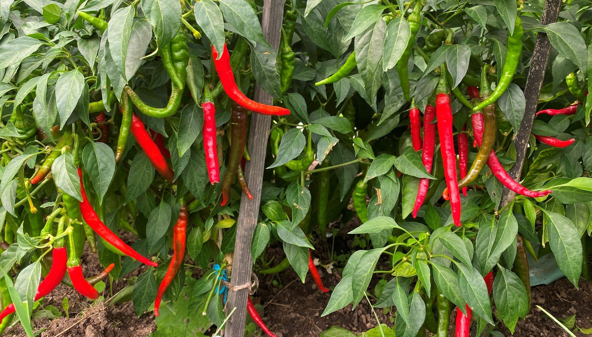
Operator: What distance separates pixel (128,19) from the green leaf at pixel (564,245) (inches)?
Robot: Approx. 18.5 in
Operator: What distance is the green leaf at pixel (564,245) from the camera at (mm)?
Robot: Approx. 575 mm
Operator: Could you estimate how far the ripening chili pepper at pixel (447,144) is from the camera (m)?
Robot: Approx. 0.599 m
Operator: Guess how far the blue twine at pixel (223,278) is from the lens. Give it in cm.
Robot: Approx. 78.2 cm
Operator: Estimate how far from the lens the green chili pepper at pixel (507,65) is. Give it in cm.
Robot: Approx. 55.6 cm
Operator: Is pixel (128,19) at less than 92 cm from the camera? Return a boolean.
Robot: True
